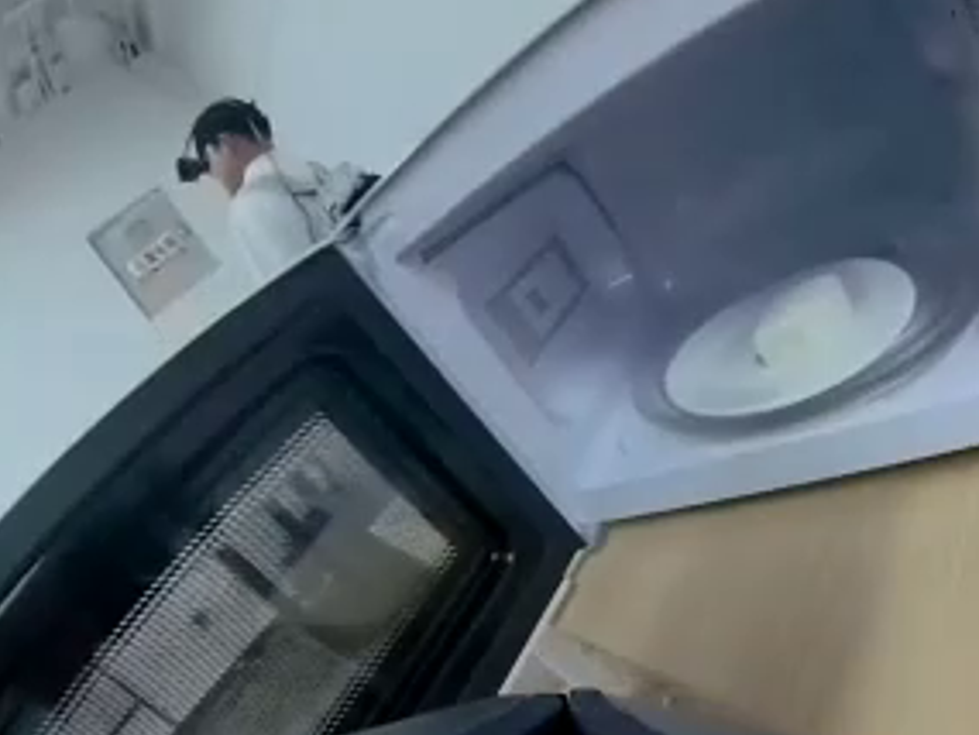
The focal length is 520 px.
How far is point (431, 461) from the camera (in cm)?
27.7
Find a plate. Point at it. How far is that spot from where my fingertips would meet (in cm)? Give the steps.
Where the fingertips would meet: at (537, 681), depth ~ 10.7 cm
Plate: at (795, 341), depth ~ 26.7 cm
Forward = object depth - fingertip depth = 26.7 - 10.7 = 16.0 cm
Right of the fingertips ~ 13.0 cm
Down from the fingertips ~ -10.5 cm
Total distance = sqrt(forward**2 + right**2 + down**2) = sqrt(16.0**2 + 13.0**2 + (-10.5)**2) = 23.1 cm
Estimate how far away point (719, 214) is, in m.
0.43
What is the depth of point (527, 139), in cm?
18.8
